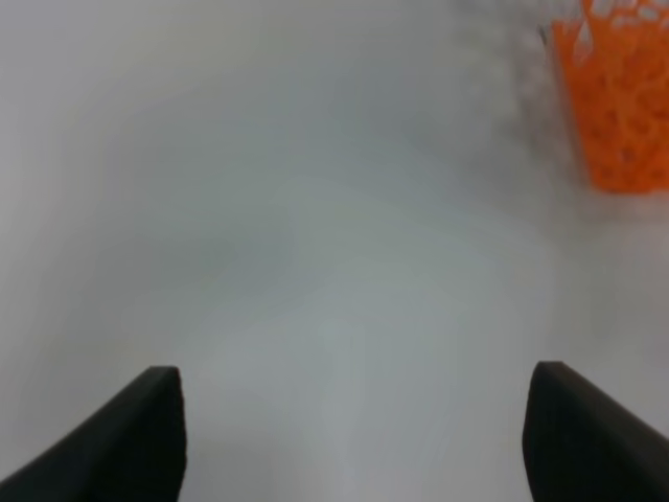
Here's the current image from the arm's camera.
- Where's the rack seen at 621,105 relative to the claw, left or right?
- right
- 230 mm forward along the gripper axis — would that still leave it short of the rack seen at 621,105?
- yes
